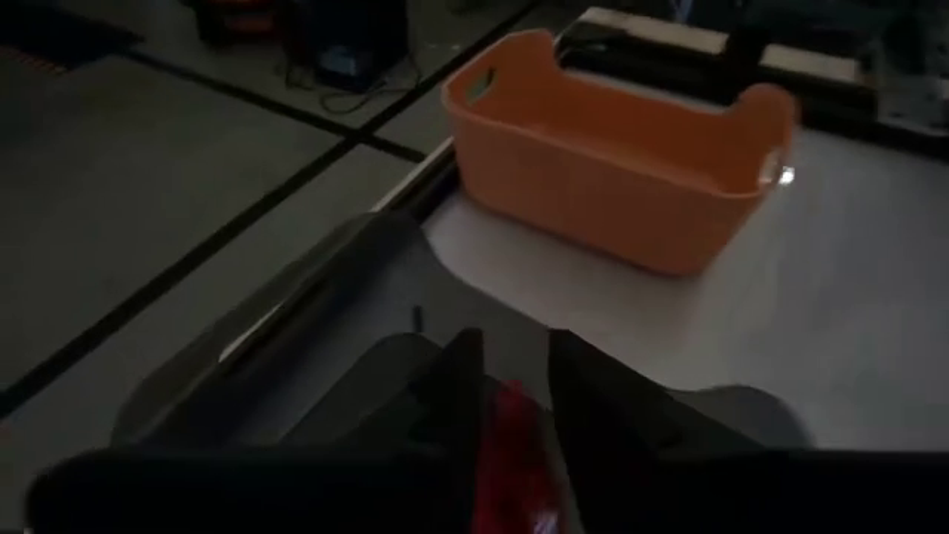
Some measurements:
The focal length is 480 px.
**Need the left-right offset of the salmon basket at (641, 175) wrt the fingertips. Give it in mm.**
77 millimeters right.

**How much should the hand move up or down, in its own frame, to line up with the salmon basket? Give it in mm.**
16 millimeters up.

**How far ahead, along the approach direction, is the salmon basket from the gripper fingers? Give it in mm.**
About 163 millimeters.

